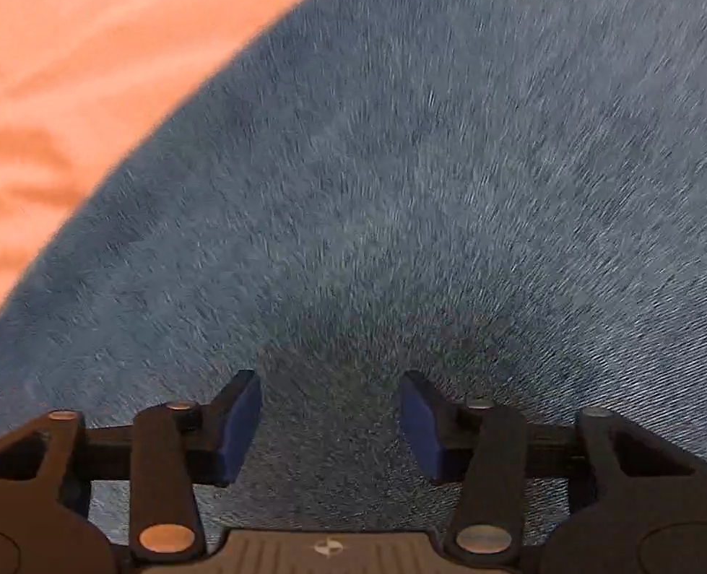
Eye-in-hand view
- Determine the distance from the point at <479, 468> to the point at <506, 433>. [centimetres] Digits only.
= 1.3
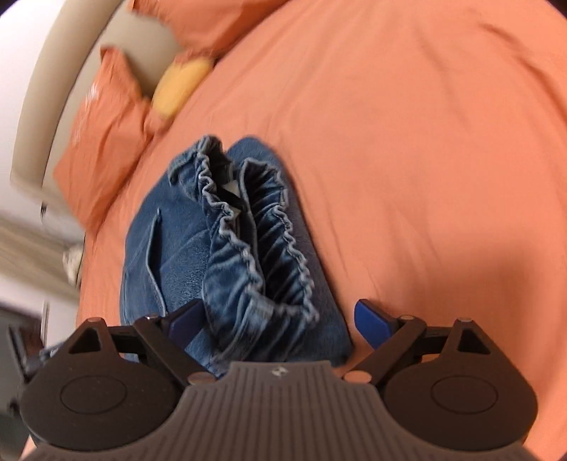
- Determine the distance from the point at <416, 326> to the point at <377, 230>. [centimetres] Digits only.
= 8.3
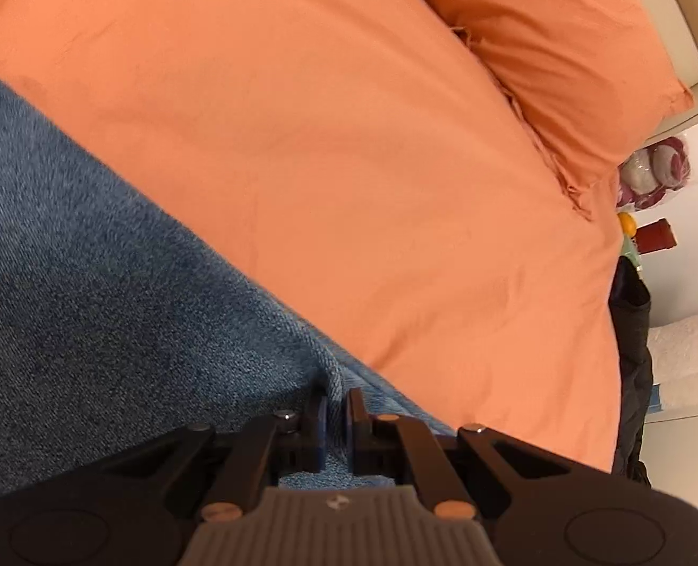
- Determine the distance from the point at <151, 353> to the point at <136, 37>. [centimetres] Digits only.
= 14.7
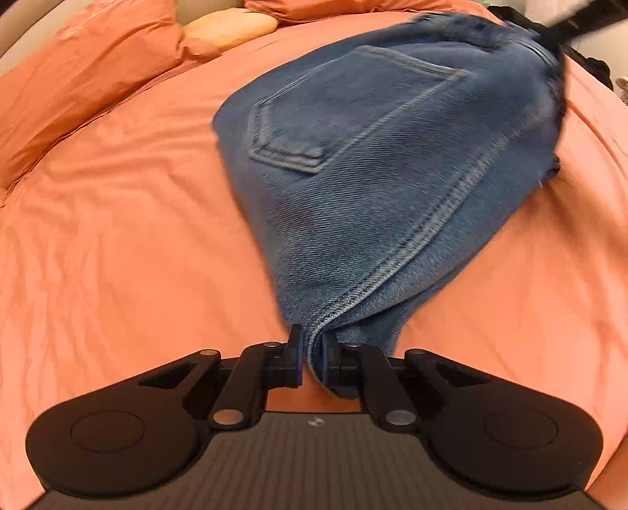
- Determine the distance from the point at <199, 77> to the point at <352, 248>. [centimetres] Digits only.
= 47.6
